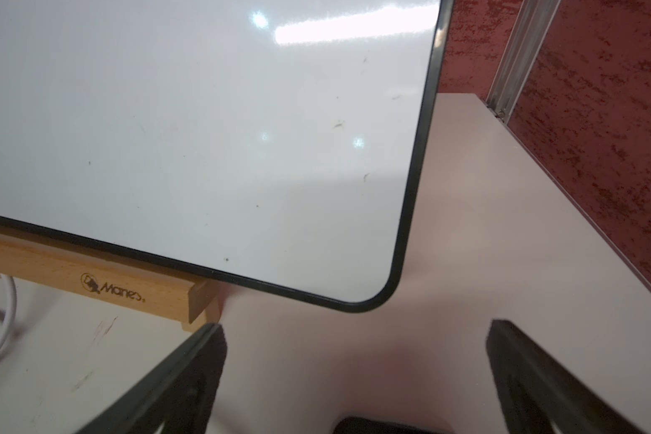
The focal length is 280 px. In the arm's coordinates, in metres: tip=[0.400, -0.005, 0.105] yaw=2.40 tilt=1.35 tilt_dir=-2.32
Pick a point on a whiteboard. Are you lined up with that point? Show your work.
Whiteboard: pixel (196, 82)
Spot straight below the gripper: (349, 416)
Gap right in the image ≈ -0.075 m
Gap up in the image ≈ 0.088 m
Image right, in the arm's axes = (cos(yaw), sin(yaw)) = (cos(2.40), sin(2.40)) = (-0.737, 0.675)
Image up, in the arm's axes = (-sin(yaw), cos(yaw)) = (-0.675, -0.737)
Move = gap right * image right + gap up * image up = -0.075 * (-0.737, 0.675) + 0.088 * (-0.675, -0.737) = (-0.004, -0.115) m
New position = tip + move = (0.400, -0.005) + (-0.004, -0.115) = (0.396, -0.120) m
Distance to move = sqrt((-0.004)^2 + (-0.115)^2) = 0.115 m
Lined up (within 0.02 m)? 0.115 >= 0.02, so no
